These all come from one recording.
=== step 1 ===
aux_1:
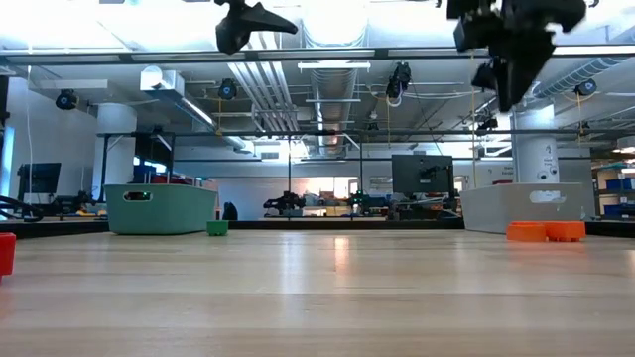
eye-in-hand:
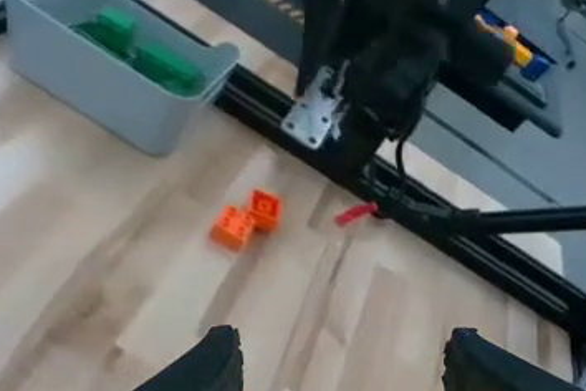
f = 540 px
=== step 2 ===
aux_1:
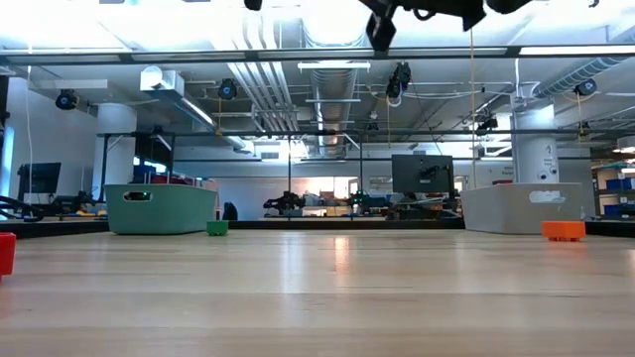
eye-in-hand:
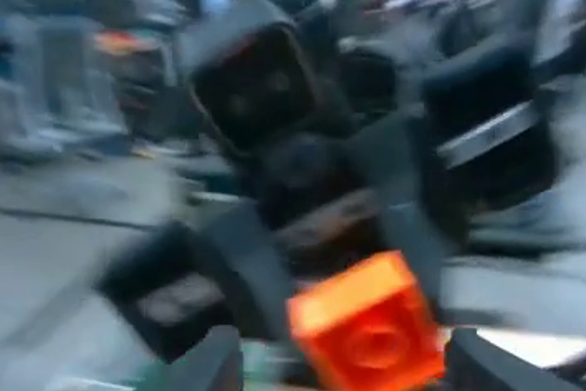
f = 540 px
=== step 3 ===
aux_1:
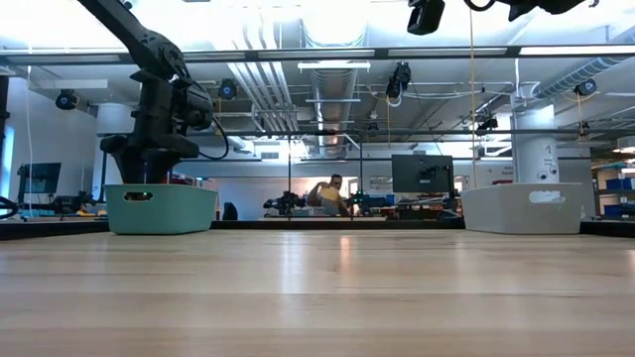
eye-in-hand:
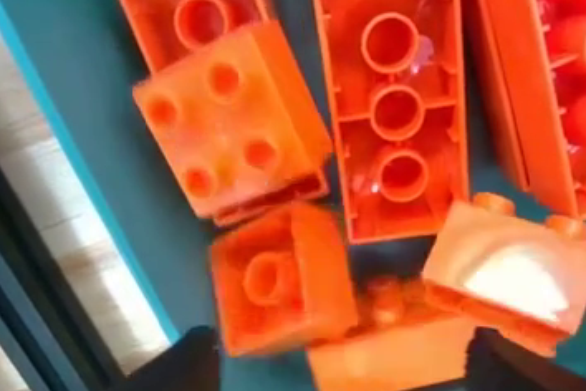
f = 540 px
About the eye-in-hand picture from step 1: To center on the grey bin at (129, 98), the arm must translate left.
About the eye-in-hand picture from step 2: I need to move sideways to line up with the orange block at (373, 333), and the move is 9 mm right.
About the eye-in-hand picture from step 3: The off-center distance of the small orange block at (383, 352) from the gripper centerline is 13 mm right.
